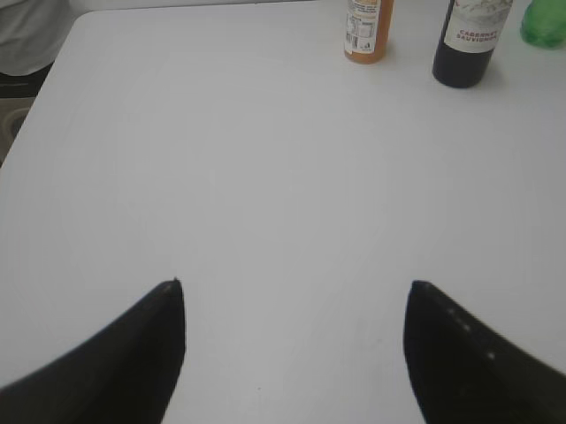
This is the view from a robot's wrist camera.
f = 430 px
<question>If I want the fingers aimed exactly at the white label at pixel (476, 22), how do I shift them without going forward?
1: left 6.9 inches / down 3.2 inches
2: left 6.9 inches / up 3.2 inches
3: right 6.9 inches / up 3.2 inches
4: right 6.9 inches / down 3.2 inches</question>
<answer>3</answer>
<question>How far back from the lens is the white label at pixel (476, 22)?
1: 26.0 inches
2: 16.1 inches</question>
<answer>2</answer>
